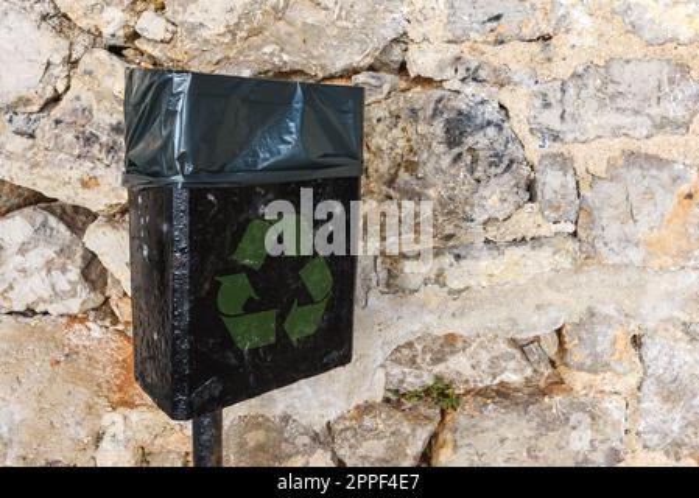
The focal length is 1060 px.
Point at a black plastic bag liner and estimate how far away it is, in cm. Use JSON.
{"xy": [237, 131], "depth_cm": 142.5}
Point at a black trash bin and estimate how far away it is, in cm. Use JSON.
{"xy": [221, 234], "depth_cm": 142.3}
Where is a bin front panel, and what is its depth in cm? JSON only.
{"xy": [245, 299], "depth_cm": 146.5}
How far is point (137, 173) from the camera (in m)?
1.455
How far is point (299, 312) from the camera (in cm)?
153.8
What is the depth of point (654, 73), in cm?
166.3
